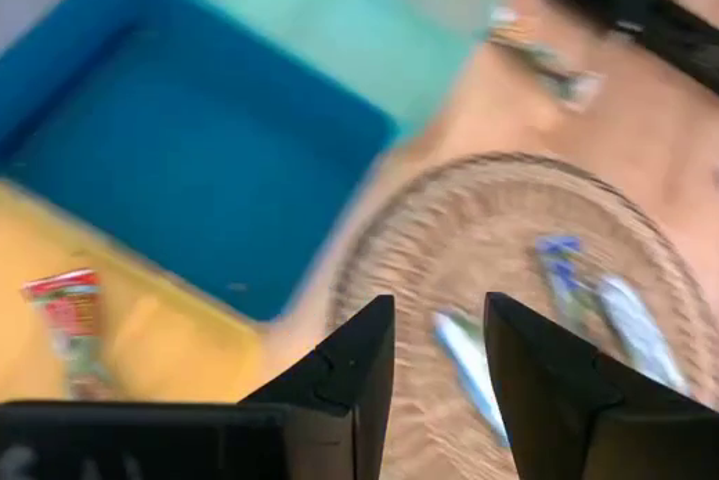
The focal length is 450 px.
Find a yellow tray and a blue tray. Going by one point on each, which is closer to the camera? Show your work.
Yellow tray: at (181, 350), depth ≈ 33.0 cm
Blue tray: at (145, 114), depth ≈ 37.7 cm
Compare the depths: 33.0 < 37.7
Answer: yellow tray
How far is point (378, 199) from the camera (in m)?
0.404
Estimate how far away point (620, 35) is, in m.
0.541
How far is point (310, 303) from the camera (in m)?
0.363
